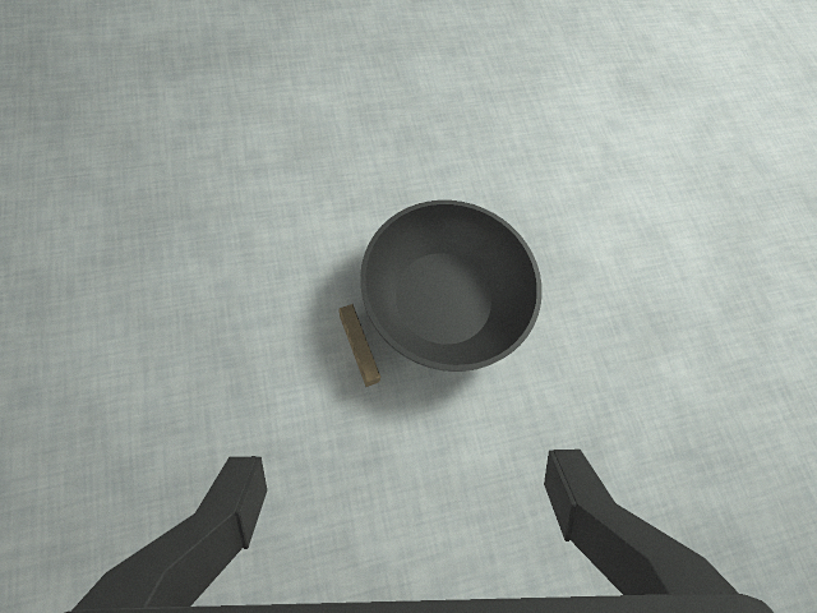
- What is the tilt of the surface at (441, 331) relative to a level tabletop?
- about 0°
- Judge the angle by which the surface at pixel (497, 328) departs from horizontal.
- about 42°
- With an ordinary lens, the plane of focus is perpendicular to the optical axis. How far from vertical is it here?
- about 70°
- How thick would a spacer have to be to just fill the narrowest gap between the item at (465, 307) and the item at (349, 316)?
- about 0.9 centimetres
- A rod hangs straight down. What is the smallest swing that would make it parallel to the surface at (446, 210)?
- about 15°
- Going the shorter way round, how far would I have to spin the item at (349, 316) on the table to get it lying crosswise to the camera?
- about 68°
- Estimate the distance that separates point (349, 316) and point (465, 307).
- about 8.6 centimetres
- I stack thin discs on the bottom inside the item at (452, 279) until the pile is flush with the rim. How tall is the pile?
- about 3.3 centimetres
